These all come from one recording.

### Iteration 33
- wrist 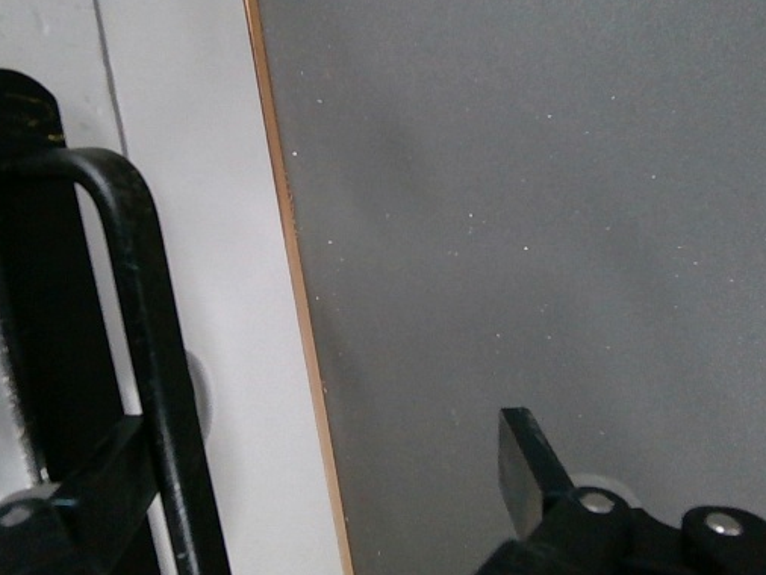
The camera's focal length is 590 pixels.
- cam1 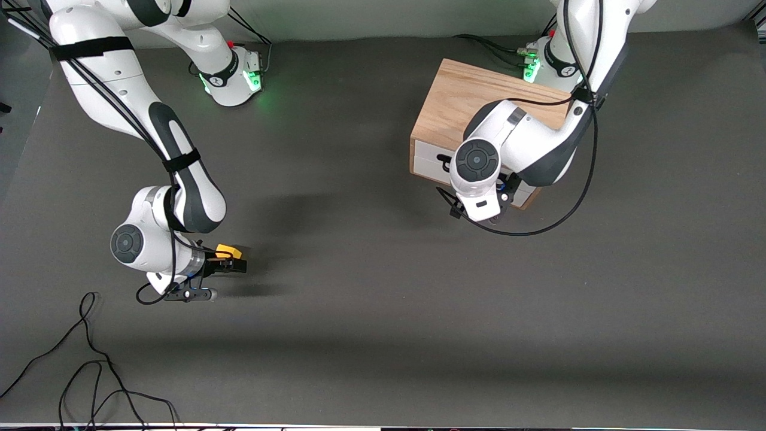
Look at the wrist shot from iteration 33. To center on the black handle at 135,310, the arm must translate left.

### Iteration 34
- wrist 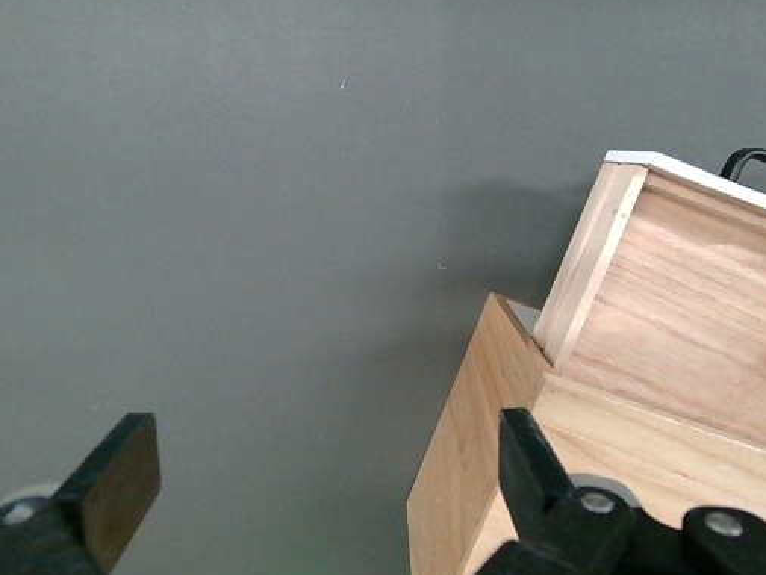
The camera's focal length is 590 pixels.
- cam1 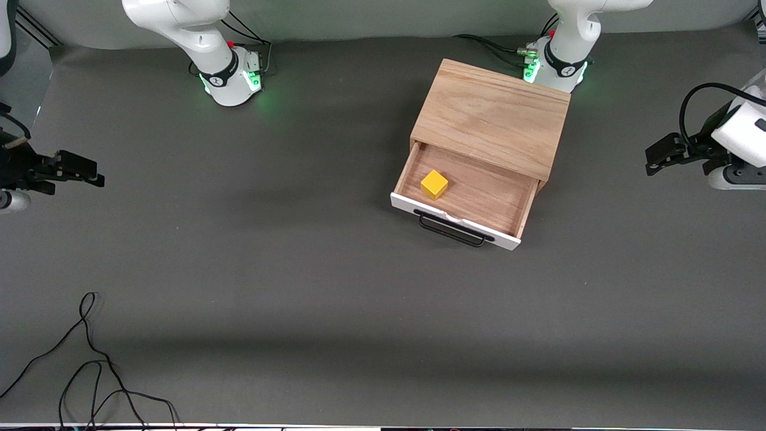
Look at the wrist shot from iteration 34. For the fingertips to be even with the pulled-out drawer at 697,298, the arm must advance 31.8 cm.
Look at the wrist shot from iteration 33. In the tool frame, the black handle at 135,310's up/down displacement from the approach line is 4.5 cm up.
